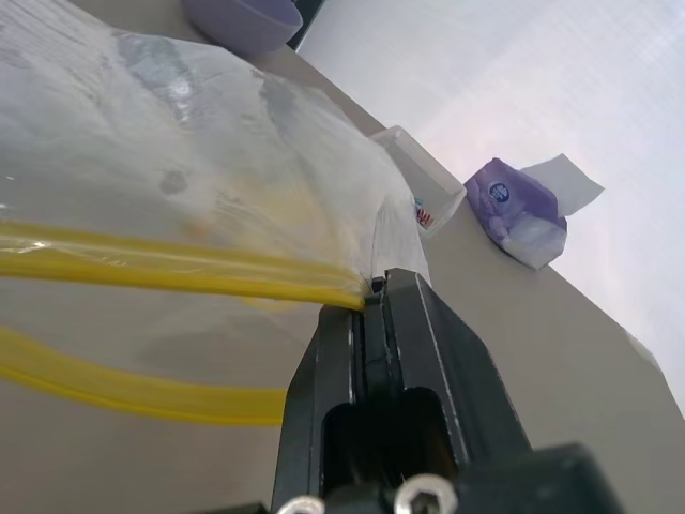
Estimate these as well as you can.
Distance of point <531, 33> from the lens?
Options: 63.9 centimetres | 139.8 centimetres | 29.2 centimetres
63.9 centimetres
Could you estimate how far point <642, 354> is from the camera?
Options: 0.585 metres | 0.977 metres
0.585 metres
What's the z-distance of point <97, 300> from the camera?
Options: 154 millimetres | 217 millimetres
154 millimetres
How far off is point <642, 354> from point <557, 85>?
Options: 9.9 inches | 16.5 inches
16.5 inches
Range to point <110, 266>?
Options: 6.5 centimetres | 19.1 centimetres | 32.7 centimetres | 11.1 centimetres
6.5 centimetres
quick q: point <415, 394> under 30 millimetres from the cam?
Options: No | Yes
No
